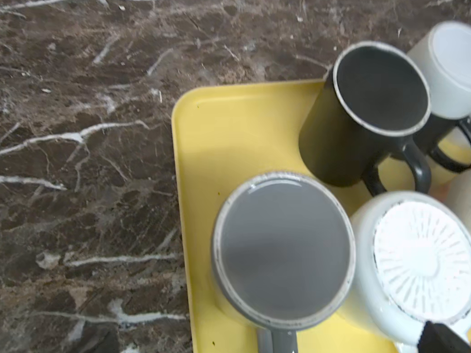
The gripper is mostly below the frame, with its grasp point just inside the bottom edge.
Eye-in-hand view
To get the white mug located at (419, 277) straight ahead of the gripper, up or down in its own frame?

Down

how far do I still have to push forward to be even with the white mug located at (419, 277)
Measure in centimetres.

7.9 centimetres

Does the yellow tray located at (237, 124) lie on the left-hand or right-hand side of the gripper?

Left

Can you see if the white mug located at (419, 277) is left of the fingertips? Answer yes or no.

No

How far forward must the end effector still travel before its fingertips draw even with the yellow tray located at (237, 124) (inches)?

9.2 inches

